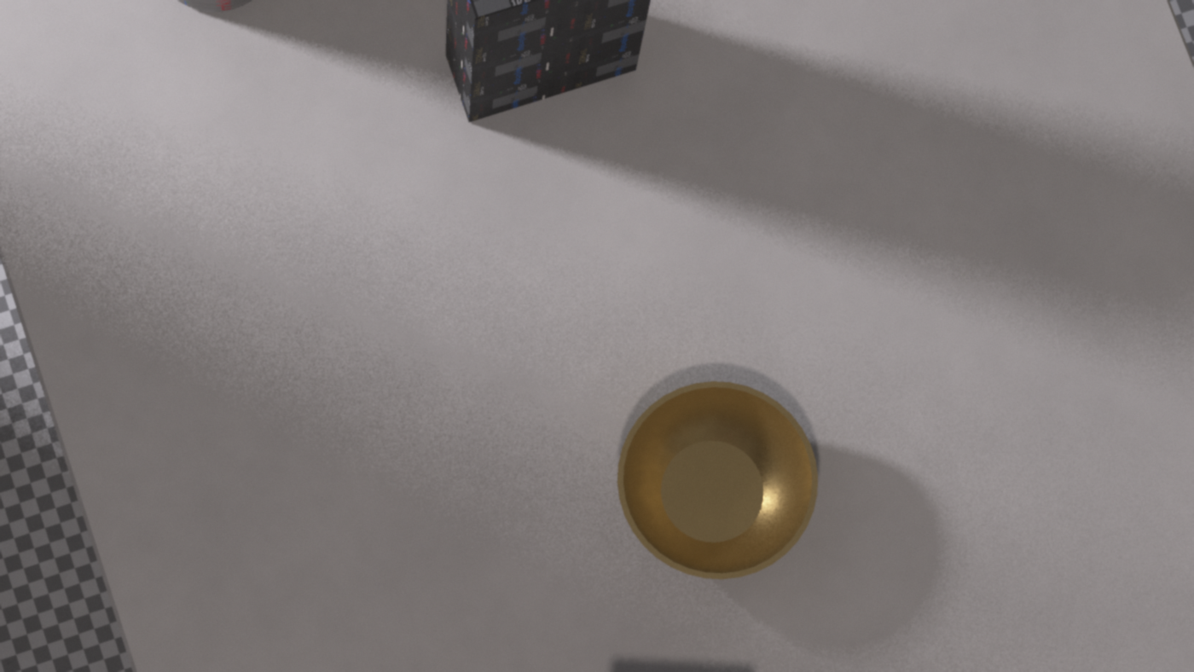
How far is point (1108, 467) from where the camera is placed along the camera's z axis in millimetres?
1777

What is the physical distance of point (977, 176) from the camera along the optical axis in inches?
71.18

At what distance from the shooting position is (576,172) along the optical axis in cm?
179.8

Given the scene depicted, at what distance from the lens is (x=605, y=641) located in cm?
174.4

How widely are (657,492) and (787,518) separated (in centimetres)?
6.7

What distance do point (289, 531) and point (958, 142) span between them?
1.300 ft

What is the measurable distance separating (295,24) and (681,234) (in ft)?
0.742

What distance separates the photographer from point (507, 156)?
1.798 metres

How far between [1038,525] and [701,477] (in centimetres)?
17.1

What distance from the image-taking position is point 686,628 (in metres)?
1.748

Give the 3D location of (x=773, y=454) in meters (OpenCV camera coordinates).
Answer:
(0.088, 0.059, 1.757)

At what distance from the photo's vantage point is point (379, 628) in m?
1.740

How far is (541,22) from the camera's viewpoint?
5.497 feet

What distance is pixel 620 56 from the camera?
1777mm

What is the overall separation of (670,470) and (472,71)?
22.4 centimetres

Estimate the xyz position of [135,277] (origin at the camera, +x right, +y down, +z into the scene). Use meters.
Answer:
(-0.232, -0.029, 1.773)

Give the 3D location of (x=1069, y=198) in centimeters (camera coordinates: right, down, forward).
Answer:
(24.3, -7.1, 180.8)

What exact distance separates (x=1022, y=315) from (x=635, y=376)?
0.200 metres
